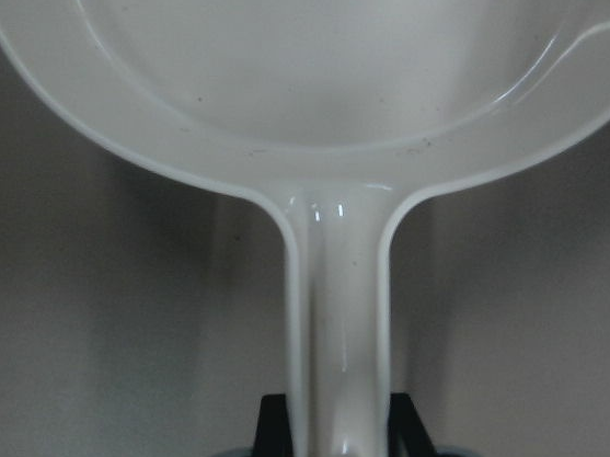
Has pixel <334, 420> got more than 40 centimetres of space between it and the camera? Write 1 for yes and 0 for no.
0

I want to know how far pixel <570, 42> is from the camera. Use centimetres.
19 centimetres

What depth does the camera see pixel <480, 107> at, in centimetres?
20 centimetres

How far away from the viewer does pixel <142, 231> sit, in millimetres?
203 millimetres

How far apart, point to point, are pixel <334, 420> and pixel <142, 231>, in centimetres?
11 centimetres

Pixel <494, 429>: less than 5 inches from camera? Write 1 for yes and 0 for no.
0

